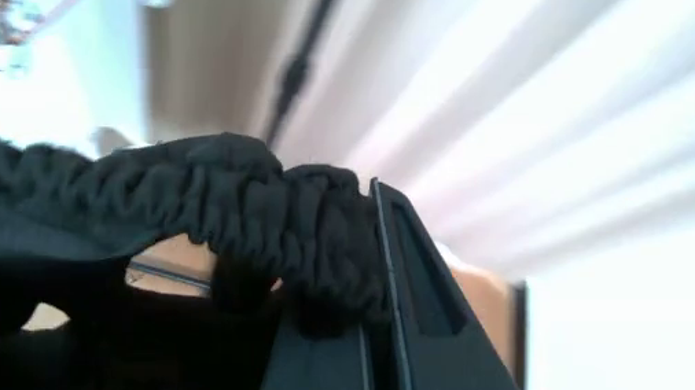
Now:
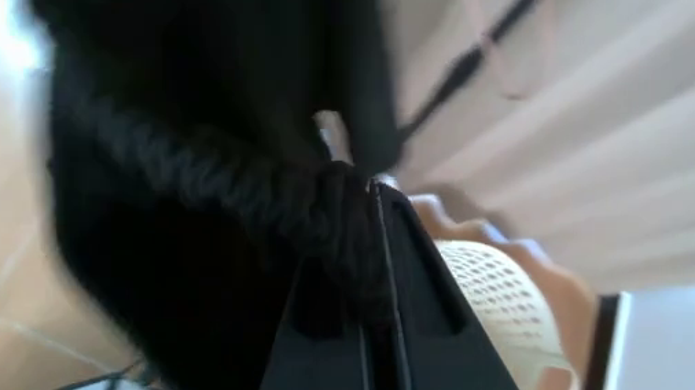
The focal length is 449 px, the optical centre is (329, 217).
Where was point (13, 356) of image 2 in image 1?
out of view
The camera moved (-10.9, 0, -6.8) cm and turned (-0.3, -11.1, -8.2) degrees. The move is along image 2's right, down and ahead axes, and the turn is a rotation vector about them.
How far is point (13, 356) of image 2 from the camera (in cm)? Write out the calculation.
Same point in image 1: out of view, so can't triangulate
Depth ~ 104.7 cm
